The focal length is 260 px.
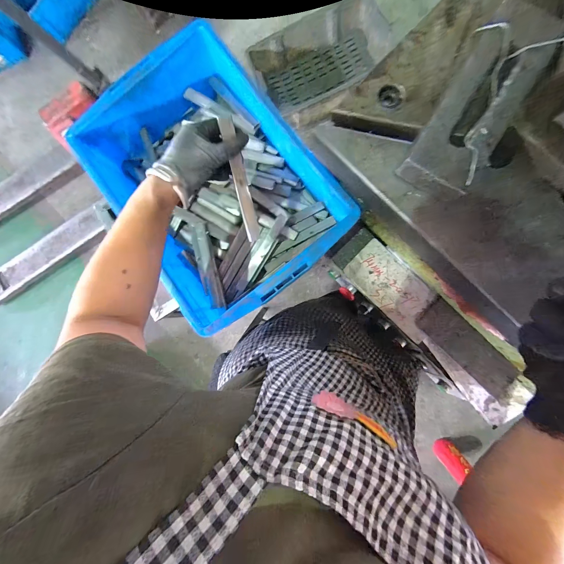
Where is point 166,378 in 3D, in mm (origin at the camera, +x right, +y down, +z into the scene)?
(-96, 81, 214)

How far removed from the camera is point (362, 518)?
6.18 inches

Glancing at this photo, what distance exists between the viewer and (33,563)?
9.5cm

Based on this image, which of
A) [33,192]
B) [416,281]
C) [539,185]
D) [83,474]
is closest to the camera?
[83,474]

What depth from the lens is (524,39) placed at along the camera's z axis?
32.4 cm

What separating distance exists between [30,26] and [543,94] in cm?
130.1

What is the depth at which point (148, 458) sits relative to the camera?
13.4cm

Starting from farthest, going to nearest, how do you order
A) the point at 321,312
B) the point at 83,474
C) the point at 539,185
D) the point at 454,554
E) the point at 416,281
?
the point at 321,312
the point at 416,281
the point at 539,185
the point at 454,554
the point at 83,474

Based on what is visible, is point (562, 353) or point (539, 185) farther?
point (539, 185)

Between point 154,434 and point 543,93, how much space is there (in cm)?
53.2

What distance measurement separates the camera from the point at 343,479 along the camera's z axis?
0.540 feet

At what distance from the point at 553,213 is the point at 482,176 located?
0.332 feet

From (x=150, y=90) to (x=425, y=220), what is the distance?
611 mm

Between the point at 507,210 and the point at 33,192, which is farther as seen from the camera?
the point at 33,192

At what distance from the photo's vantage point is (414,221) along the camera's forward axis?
1.162 ft

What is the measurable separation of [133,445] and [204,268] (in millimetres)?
423

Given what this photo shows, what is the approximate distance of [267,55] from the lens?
50.51 inches

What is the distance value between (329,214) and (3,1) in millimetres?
1099

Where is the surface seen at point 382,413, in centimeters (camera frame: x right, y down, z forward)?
(12.7, 16.6, 32.5)

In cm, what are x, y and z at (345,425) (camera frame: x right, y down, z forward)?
(4.8, 11.0, 19.7)

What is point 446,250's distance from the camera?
0.358m

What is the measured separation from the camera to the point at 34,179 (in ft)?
4.540
